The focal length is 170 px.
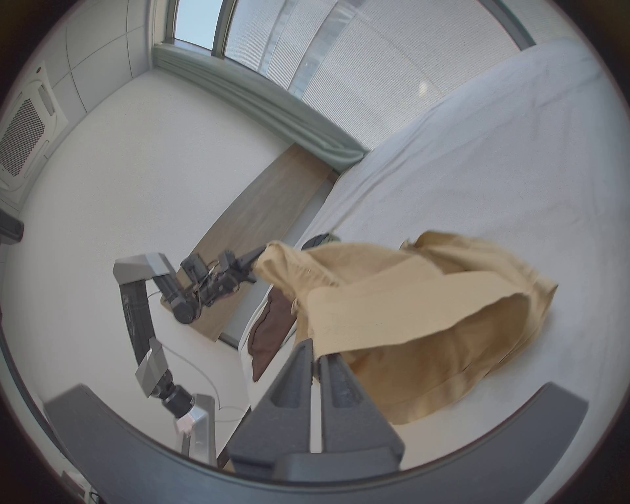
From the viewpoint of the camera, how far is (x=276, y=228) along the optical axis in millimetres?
1058

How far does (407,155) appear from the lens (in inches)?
19.92

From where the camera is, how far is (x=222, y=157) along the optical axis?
1.020 metres

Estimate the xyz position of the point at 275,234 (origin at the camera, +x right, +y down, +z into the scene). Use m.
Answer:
(-0.245, -0.114, 1.050)

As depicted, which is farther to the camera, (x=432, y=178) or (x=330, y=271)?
(x=432, y=178)

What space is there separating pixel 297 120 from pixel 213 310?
135.7cm

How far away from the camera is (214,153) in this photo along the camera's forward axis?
0.996 meters

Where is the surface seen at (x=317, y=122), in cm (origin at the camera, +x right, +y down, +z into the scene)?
(2.0, -90.7, 101.4)

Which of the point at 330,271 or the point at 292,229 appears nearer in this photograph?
the point at 330,271

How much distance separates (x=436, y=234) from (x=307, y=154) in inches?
52.89

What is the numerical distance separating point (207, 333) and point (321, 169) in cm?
139.3

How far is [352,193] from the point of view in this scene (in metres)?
0.745

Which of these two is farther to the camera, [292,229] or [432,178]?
[292,229]

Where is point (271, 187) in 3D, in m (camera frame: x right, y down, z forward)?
(-0.295, -0.439, 1.099)

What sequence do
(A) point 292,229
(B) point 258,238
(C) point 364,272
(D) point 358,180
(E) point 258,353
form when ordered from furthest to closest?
1. (A) point 292,229
2. (B) point 258,238
3. (D) point 358,180
4. (E) point 258,353
5. (C) point 364,272

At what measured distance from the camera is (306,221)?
3.891 feet

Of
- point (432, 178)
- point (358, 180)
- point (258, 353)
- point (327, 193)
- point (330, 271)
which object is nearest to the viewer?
point (330, 271)

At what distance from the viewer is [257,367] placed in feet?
1.438

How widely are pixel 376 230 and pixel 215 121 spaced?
1.508 meters

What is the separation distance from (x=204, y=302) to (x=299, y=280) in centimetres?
25.8

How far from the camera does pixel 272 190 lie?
1.101 meters

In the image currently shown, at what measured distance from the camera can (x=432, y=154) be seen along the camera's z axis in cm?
36.9

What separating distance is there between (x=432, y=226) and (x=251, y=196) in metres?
1.044
